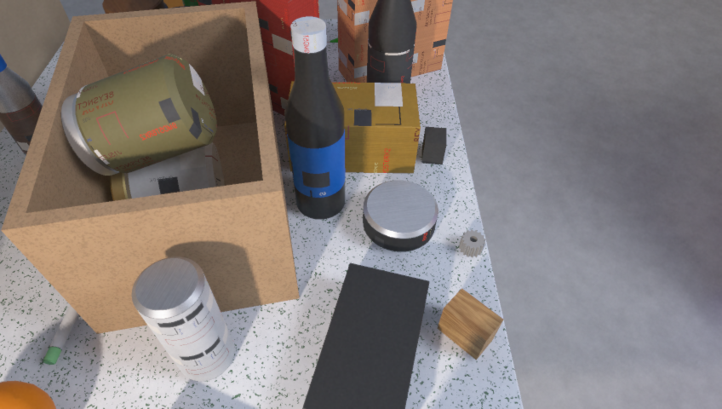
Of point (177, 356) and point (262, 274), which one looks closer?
point (177, 356)

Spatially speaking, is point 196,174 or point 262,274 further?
point 196,174

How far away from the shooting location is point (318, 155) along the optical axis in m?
0.489

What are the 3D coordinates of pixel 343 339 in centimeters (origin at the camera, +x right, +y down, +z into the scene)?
(-1.6, 12.1, 43.0)

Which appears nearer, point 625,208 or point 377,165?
point 377,165

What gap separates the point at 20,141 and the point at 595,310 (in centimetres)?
137.5

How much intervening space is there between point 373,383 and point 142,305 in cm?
19.5

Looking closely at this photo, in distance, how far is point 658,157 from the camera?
1758mm

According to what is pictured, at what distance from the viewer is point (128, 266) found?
15.88 inches

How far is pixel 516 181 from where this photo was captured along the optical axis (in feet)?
5.472

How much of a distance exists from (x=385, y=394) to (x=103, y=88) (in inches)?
14.28

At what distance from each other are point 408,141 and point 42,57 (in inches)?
25.36

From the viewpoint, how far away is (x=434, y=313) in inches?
19.46

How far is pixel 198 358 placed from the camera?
1.327 feet

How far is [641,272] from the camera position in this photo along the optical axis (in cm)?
143.8

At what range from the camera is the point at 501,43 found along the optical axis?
2.224 meters

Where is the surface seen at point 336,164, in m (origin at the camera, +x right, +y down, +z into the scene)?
(-0.026, -0.042, 0.512)
